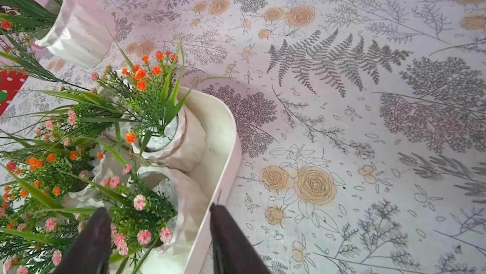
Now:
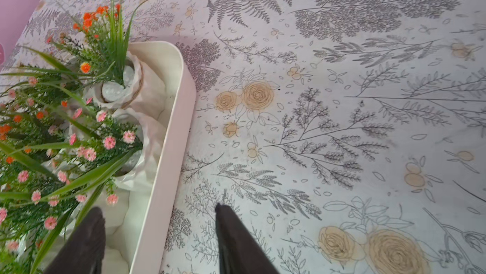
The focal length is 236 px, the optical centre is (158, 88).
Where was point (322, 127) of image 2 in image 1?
[396, 259]
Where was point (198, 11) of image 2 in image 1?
[257, 56]
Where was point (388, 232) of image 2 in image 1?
out of view
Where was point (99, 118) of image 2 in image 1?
[138, 206]
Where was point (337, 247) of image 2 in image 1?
out of view
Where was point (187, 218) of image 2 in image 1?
out of view
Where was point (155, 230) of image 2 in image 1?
out of view
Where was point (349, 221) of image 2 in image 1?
out of view
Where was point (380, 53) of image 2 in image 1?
out of view
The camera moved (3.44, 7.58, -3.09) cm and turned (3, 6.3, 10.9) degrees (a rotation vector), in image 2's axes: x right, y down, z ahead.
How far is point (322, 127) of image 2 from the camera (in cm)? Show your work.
Same point in image 1: (396, 259)
Lens distortion: small, but non-square pixels can throw off triangulation
Depth ≈ 26.4 cm
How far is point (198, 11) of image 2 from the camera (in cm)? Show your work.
Same point in image 1: (257, 56)
Lens distortion: small, but non-square pixels can throw off triangulation
Depth ≈ 42.7 cm
